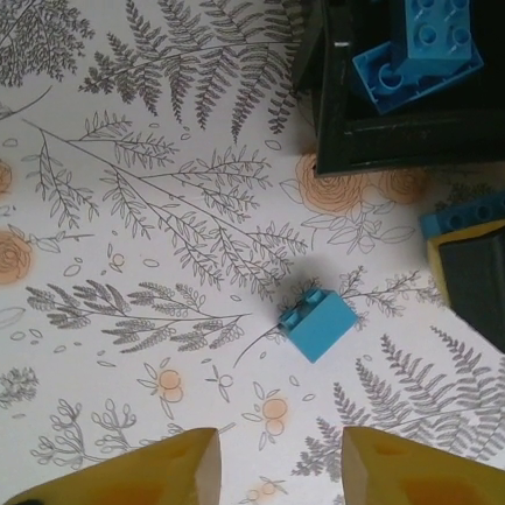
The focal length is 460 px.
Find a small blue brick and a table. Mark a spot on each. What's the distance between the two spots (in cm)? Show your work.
Small blue brick: pixel (316, 324), depth: about 21.8 cm
Table: pixel (71, 175), depth: about 23.1 cm
Offset across the image: about 14.5 cm
Depth offset = 23.1 - 21.8 = 1.3 cm
Total distance = sqrt(offset across the image^2 + depth offset^2) = sqrt(14.5^2 + 1.3^2) = 14.6 cm
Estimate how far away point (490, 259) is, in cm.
18.5
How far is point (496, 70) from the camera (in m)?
0.241
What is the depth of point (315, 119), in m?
0.243
